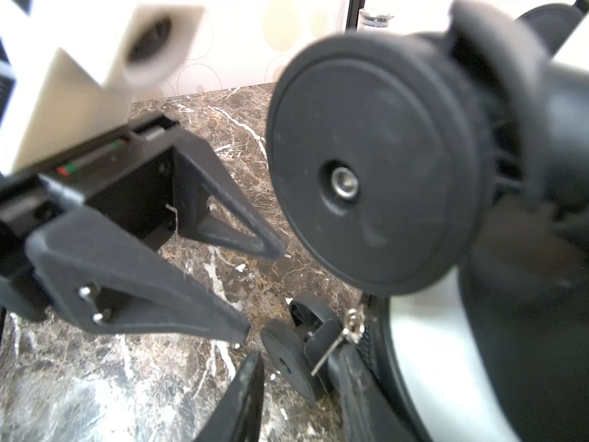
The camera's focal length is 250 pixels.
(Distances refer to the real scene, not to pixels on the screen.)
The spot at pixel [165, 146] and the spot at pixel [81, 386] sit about 18.6 centimetres from each other.
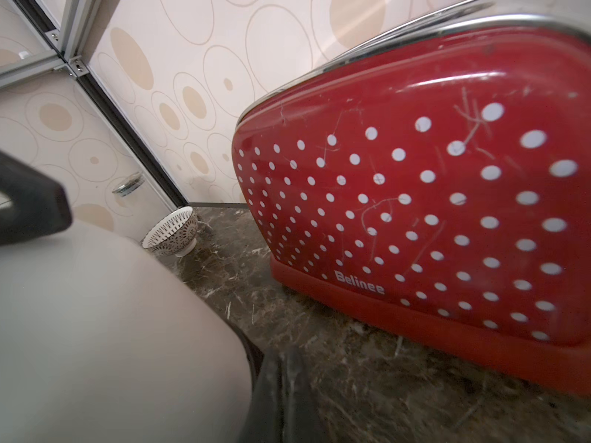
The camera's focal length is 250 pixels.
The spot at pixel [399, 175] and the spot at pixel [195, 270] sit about 38.8 centimetres from each other.
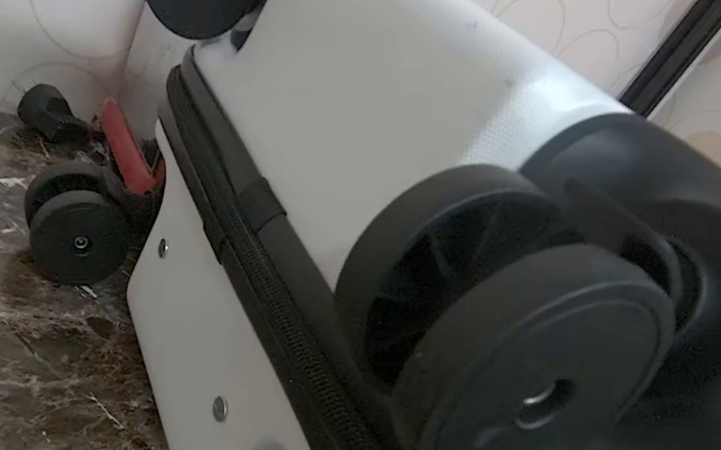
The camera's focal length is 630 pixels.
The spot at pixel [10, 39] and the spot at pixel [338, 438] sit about 45.5 centimetres from each other.
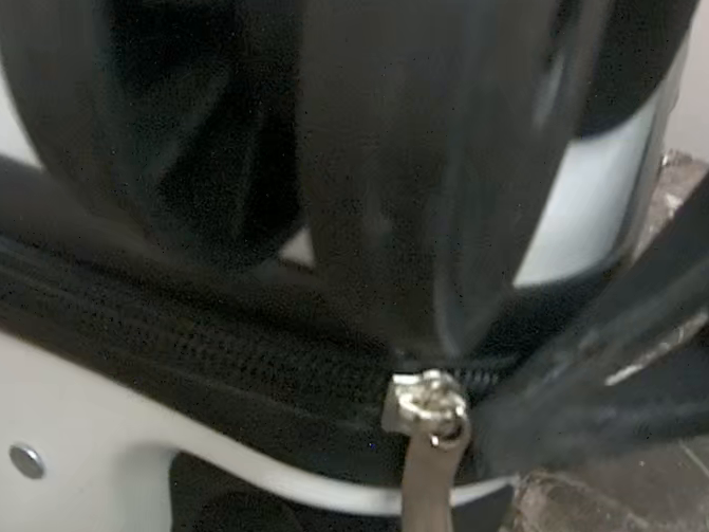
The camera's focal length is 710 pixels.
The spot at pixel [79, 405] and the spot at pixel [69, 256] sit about 3.7 centimetres from each other.
